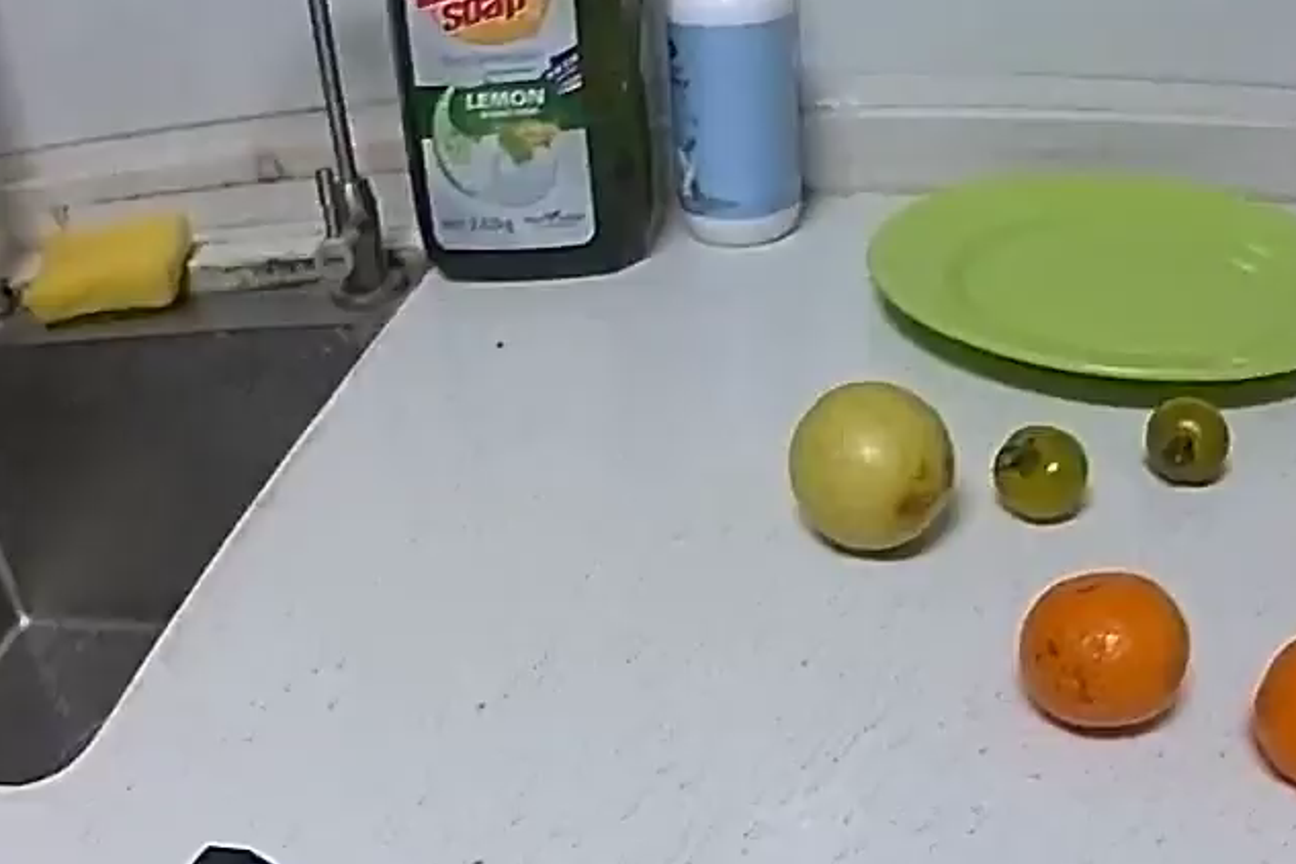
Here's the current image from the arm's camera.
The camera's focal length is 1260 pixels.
If I tell a helper to swap the white-and-blue pump bottle near (736, 97) with the green dish-soap bottle near (527, 76), in which direction would they carry the white-and-blue pump bottle near (736, 97) across the image, left or right?
(1) right
(2) left
(2)
Which of the pale yellow round fruit near (869, 465) or the green dish-soap bottle near (527, 76) would throw a shadow covering less area if both stood equally far from a single light?
(1) the pale yellow round fruit
(2) the green dish-soap bottle
(1)
If the camera's near clipping plane were pushed steadily outward, which of the white-and-blue pump bottle near (736, 97) or the pale yellow round fruit near (869, 465) would get clipped first?
(1) the pale yellow round fruit
(2) the white-and-blue pump bottle
(1)
To slide the pale yellow round fruit near (869, 465) away from the green dish-soap bottle near (527, 76), which way should I push it, right or left, from the camera's view?
(1) left
(2) right
(2)
Considering only the white-and-blue pump bottle near (736, 97) and the pale yellow round fruit near (869, 465), is the white-and-blue pump bottle near (736, 97) in the foreground or the background?
(1) the background
(2) the foreground
(1)
Suppose two grippers wait at opposite side edges of the image. Which one, left or right, has the longer reach to the pale yellow round fruit near (869, 465)?
(1) left
(2) right
(1)
